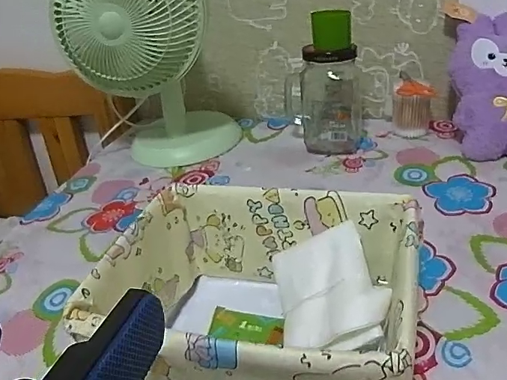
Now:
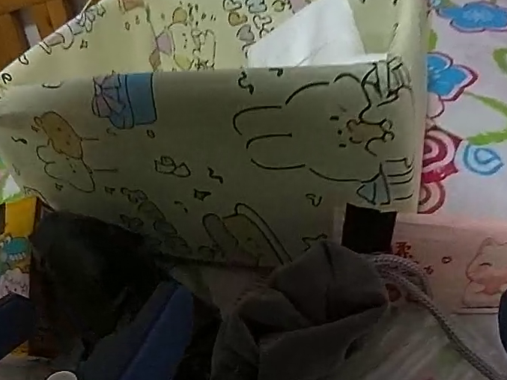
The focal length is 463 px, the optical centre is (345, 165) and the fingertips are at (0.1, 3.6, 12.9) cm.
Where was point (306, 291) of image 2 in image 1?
out of view
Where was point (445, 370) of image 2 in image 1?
out of view
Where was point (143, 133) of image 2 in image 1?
[223, 372]
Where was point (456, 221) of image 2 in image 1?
out of view
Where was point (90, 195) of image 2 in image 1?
out of view
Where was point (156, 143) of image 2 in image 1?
[232, 378]
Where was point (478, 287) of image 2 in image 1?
out of view
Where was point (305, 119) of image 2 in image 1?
out of view
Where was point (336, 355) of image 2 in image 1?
out of view
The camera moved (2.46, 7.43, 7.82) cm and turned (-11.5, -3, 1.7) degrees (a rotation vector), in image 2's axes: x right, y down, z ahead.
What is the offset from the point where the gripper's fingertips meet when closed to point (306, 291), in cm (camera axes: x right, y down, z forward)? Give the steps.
Match in image 1: out of view, so can't triangulate
Estimated depth ≈ 12.8 cm
Right of the camera = (x − centre x) × depth / focal length = (306 − 345) × 12.8 / 463 = -1.1 cm
Down from the camera = (y − centre y) × depth / focal length = (291 − 165) × 12.8 / 463 = 3.5 cm
From the fingertips = (right, down, depth) − fingertips = (-1.1, 3.5, 12.8) − (0.1, 3.6, 12.9) = (-1.2, -0.1, -0.1) cm
Would the fingertips close on that exact spot? yes
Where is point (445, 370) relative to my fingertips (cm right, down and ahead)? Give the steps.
Match in image 1: out of view, so can't triangulate
Estimated depth ≈ 13.3 cm
Right of the camera ≈ 3.1 cm
Down from the camera ≈ 6.5 cm
From the fingertips = (right, down, depth) − fingertips = (3.1, 6.5, 13.3) − (0.1, 3.6, 12.9) = (3.0, 2.9, 0.4) cm
Would the fingertips close on that exact spot? no
